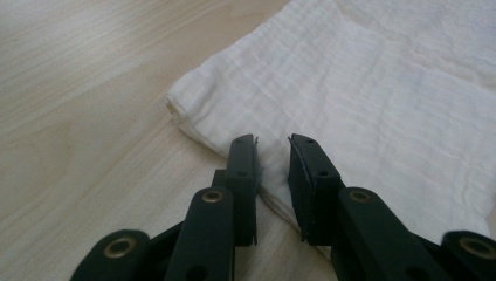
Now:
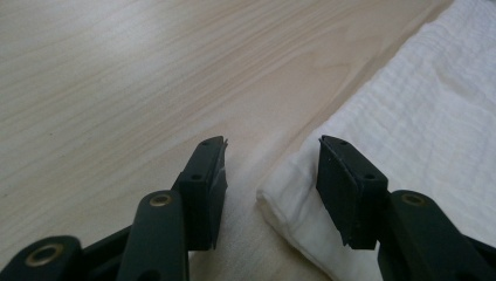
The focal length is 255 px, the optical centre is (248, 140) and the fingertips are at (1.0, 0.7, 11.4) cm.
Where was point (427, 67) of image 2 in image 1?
[329, 1]
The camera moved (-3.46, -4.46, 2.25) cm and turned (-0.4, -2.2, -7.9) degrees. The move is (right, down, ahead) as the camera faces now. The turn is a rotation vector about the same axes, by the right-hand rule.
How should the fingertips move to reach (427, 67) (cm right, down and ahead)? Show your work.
In image 1: (329, 1)
Lens distortion: small
With the camera's turn undone = (329, 1) rotated by (0.4, 2.2, 7.9) degrees = (359, 10)
Disparity in x = 359 - 427 = -68 px
Pixels from centre = 359 - 248 = 111 px
Depth = (focal length * move right - pixels from centre * move ahead) / disparity = (255 * (-3.46) - 111 * 2.25) / (-68) = (-882.3 - 249.75) / (-68) = -1132.05 / (-68) = 16.6 cm
Right of the camera ≈ 11.8 cm
Down from the camera ≈ -4.8 cm
From the fingertips = (right, down, depth) - fingertips = (11.8, -4.8, 16.6) - (1.0, 0.7, 11.4) = (10.8, -5.5, 5.2) cm
Would the fingertips close on that exact spot? no
